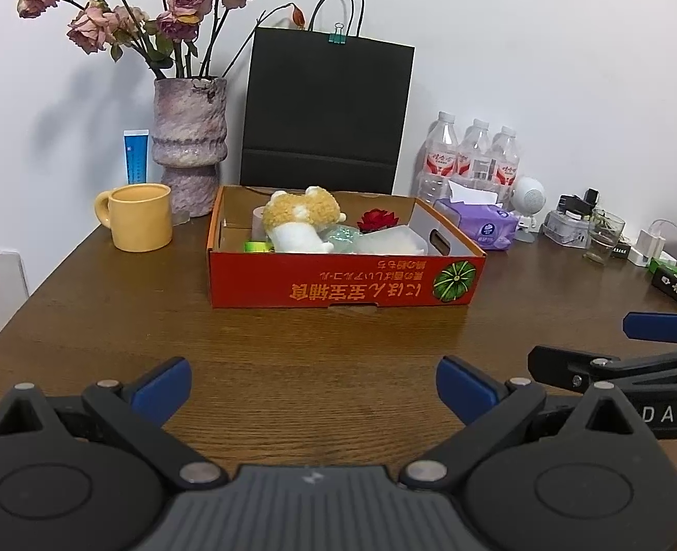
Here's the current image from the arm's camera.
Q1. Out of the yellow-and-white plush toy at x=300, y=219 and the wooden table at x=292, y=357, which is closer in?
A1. The wooden table.

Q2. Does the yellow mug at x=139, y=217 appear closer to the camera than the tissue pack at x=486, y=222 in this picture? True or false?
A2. True.

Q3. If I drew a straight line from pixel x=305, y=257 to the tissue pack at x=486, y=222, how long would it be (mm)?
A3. ~394 millimetres.

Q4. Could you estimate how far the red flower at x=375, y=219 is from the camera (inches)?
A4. ~21.7 inches.

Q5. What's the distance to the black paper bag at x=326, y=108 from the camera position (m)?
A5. ~0.569 metres.

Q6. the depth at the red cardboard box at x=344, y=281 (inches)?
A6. ~16.9 inches.

